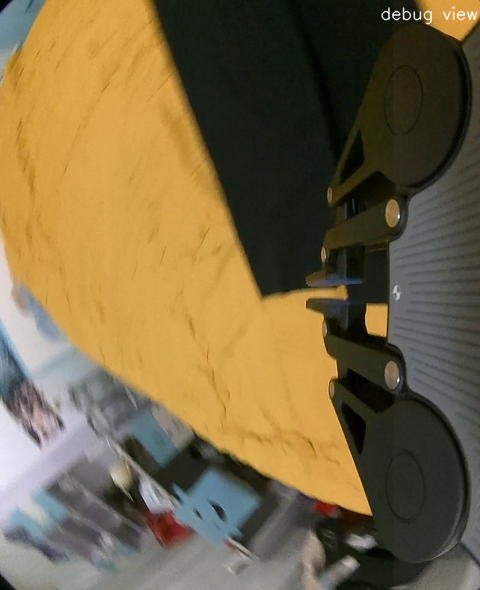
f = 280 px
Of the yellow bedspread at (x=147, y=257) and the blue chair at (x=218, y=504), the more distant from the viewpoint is the blue chair.
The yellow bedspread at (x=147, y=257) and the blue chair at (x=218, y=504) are 62in apart.
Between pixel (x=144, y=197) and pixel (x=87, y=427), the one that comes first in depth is pixel (x=144, y=197).
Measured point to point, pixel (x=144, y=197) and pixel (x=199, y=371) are 13in apart.
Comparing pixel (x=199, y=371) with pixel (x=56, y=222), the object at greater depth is pixel (x=56, y=222).
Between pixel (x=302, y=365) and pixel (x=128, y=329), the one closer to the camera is pixel (x=302, y=365).
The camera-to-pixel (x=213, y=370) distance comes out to 19in.
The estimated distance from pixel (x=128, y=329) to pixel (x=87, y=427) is 62in.
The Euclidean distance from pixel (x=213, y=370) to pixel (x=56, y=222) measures 30in.
